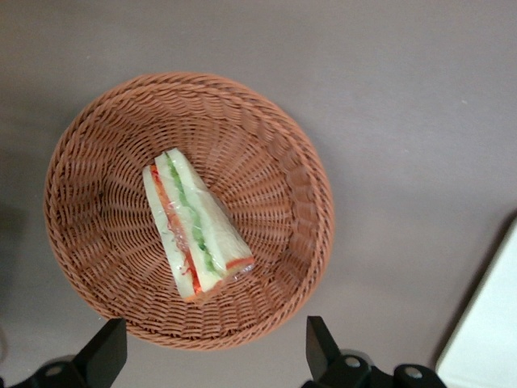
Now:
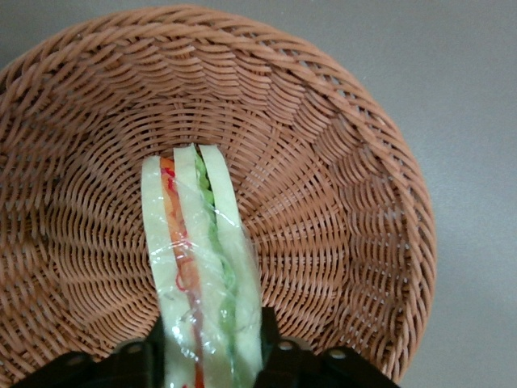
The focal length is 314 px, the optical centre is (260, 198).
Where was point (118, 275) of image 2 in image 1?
[153, 240]
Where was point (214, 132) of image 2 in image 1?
[181, 136]
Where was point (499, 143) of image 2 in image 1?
[358, 87]
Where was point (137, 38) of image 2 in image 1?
[121, 100]
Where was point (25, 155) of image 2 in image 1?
[81, 183]
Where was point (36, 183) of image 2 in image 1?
[91, 199]
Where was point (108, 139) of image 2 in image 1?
[122, 160]
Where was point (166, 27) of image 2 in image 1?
[134, 90]
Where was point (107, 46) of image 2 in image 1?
[107, 110]
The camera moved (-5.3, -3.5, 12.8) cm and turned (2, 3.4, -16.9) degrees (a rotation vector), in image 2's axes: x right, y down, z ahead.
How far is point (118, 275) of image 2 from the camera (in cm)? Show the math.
In image 1: (153, 240)
Lens distortion: small
Without the rotation = (153, 240) rotated by (-2, -3.4, 16.9) degrees = (122, 215)
Shift in y = 215 - 275 = -60 px
Pixels from centre = 215 - 198 = 17 px
Depth = (focal length * move down - pixels from centre * move ahead) / shift = (314 * (-3.5) - 17 * 12.8) / (-60) = (-1099 - 217.6) / (-60) = -1316.6 / (-60) = 21.9 cm
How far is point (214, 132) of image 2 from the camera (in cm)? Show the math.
In image 1: (181, 136)
Lens distortion: small
Without the rotation = (181, 136) rotated by (-2, -3.4, 16.9) degrees = (182, 123)
Shift in x = 182 - 214 = -32 px
Pixels from centre = 182 - 260 = -78 px
Depth = (focal length * move right - pixels from centre * move ahead) / shift = (314 * (-5.3) - (-78) * 12.8) / (-32) = (-1664.2 - (-998.4)) / (-32) = -665.8 / (-32) = 20.8 cm
